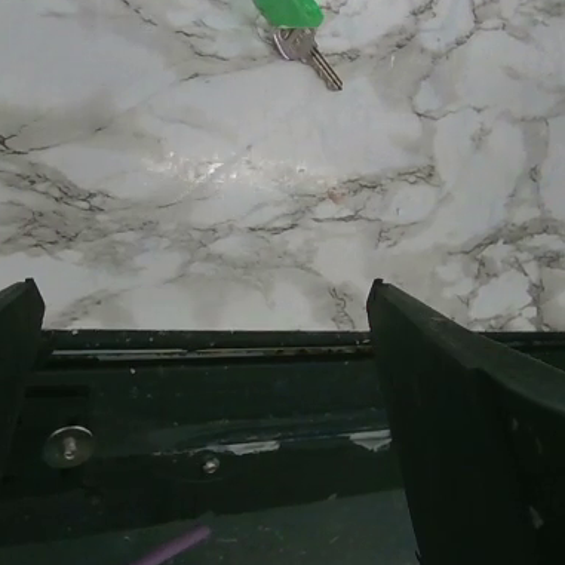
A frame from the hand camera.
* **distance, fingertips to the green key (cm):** 16.4
